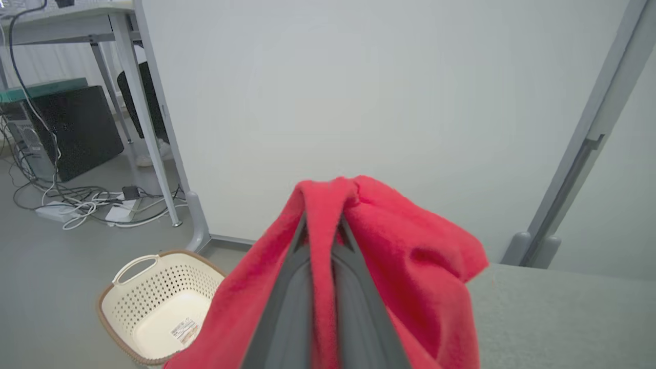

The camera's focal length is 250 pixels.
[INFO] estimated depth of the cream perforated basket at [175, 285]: 731mm.
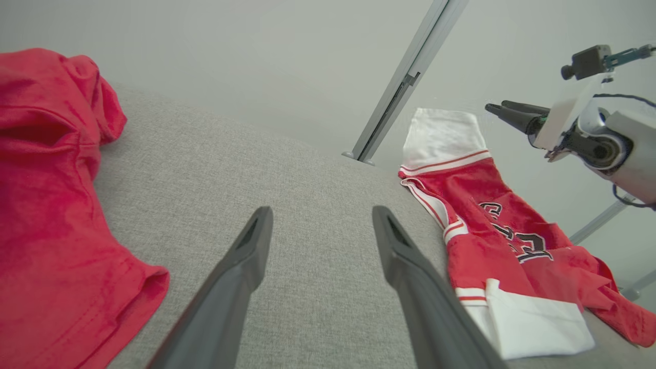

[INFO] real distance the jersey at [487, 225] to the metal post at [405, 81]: 476mm.
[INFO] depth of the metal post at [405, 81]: 656mm.
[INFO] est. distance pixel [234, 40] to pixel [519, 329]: 702mm.
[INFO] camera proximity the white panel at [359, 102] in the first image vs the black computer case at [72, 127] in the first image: The white panel.
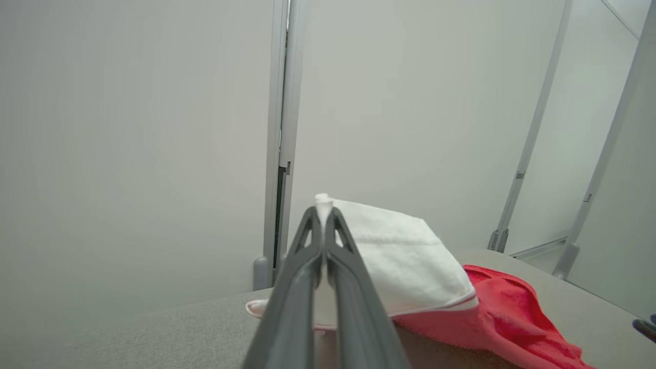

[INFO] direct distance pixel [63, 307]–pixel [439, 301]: 764mm.
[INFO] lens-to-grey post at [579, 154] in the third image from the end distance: 538mm.
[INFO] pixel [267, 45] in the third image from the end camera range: 555mm.
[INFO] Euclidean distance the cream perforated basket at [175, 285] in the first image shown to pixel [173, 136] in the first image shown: 438mm.
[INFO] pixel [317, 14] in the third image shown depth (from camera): 556mm.
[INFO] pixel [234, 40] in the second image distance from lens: 565mm.
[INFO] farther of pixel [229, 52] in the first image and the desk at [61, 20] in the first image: The desk at [61, 20] in the first image.
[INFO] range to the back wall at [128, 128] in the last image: 472mm.
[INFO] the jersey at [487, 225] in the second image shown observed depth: 321mm.
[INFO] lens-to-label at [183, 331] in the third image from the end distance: 660mm.
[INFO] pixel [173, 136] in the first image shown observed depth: 722mm.
